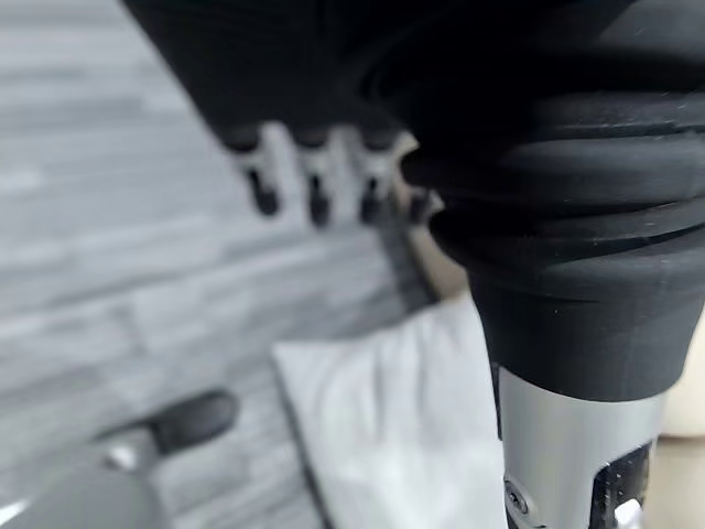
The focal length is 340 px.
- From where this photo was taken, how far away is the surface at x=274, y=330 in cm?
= 59.8
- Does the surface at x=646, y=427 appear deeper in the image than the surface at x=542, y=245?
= Yes.
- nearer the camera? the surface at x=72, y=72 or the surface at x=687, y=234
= surface at x=687, y=234
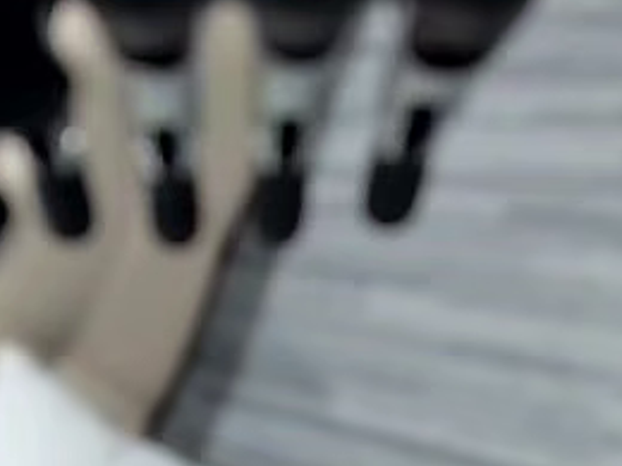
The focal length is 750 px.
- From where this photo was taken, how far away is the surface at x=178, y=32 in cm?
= 12.1
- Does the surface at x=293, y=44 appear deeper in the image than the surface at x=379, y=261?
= No.
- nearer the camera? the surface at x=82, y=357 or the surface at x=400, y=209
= surface at x=400, y=209
